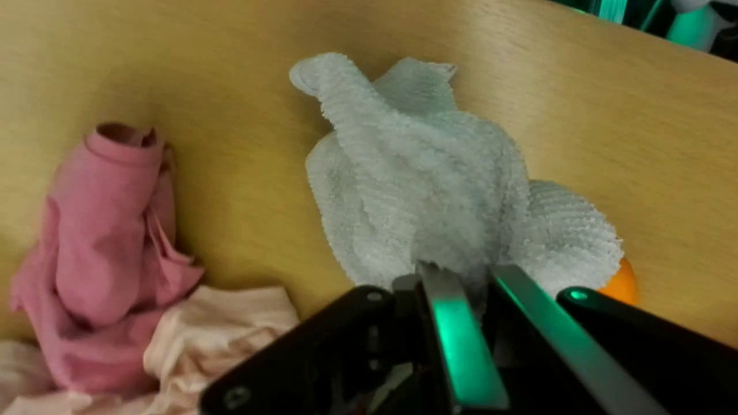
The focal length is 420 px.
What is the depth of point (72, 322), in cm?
29.0
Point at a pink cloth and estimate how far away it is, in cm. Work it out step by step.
Position in the image: (104, 274)
Endpoints: (63, 386), (162, 141)
Span in the image = √((162 − 63)² + (386 − 141)²) = 264 px
Real span ≈ 18.8 cm
Distance = focal length × real span / span in the image = 420 × 18.8 / 264 = 29.9 cm
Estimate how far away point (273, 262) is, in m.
0.347
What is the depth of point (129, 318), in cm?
31.1
